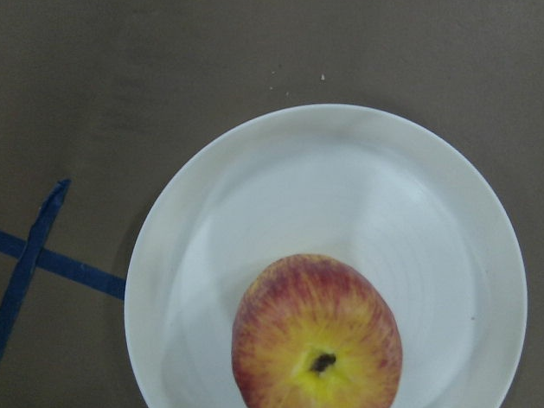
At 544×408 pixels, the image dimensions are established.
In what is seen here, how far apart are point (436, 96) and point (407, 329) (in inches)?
4.62

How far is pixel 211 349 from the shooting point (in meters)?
0.196

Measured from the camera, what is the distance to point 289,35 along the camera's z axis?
200mm

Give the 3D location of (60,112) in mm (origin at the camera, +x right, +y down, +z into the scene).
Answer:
(-104, -45, 197)

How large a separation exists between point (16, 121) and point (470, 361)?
253mm

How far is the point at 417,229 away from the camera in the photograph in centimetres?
19.8

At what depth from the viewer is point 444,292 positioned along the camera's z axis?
0.199 metres

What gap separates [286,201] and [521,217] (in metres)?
0.120

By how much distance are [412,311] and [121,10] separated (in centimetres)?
20.6

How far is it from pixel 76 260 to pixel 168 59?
4.31 inches

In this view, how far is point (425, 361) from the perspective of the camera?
0.652ft

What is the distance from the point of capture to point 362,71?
7.93 inches

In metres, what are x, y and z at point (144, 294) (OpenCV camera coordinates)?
(-0.060, 0.043, 0.190)

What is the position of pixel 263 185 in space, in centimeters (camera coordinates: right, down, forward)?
(-0.4, -0.9, 19.6)

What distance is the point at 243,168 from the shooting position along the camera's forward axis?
194mm

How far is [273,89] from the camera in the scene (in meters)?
0.200

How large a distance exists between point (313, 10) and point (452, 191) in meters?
0.112

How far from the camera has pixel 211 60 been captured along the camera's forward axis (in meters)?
0.199
